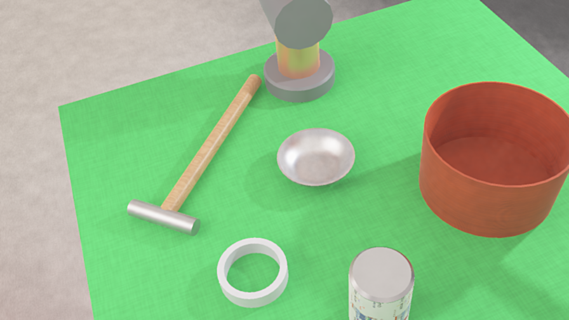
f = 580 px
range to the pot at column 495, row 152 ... 0.905 metres
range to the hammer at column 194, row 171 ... 0.904 metres
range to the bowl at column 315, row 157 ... 0.928 metres
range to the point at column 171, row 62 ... 2.144 metres
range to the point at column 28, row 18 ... 2.419 metres
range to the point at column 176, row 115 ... 1.028 metres
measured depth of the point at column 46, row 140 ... 1.921 metres
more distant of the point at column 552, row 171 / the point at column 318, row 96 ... the point at column 318, row 96
